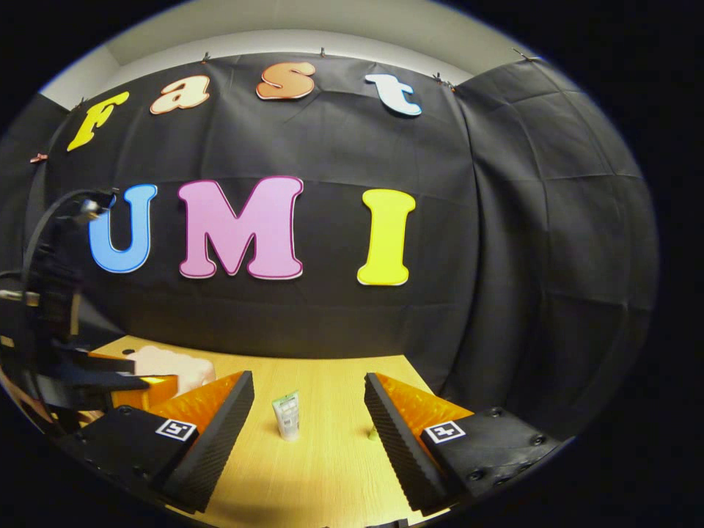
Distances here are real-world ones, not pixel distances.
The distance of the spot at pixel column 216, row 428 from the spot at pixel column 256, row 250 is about 57 centimetres.
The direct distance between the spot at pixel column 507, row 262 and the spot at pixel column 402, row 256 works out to 39 centimetres.
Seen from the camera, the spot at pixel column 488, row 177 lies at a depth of 71 centimetres.
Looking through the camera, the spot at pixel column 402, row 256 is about 70 centimetres away.
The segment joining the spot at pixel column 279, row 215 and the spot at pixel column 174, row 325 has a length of 53 centimetres.
